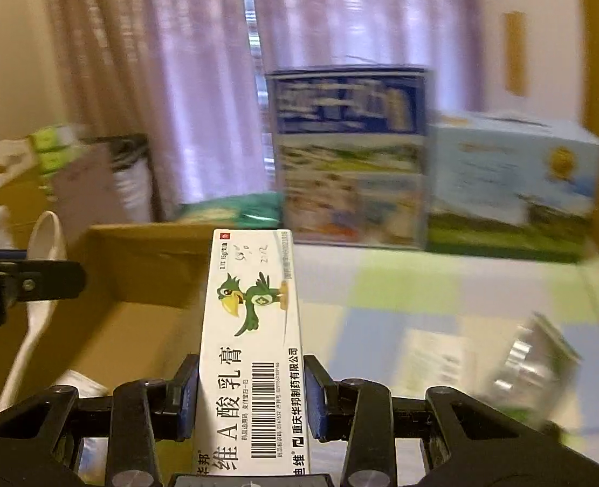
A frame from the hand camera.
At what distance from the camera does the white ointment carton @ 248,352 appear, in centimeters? Around 13.4 cm
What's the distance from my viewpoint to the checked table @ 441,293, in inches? Around 20.6 in
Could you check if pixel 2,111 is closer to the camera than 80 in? Yes
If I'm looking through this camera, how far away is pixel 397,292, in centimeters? Around 53.4 cm
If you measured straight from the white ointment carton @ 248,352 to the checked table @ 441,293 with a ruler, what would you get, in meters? Around 0.444 m
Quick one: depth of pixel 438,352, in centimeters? Around 39.8 cm
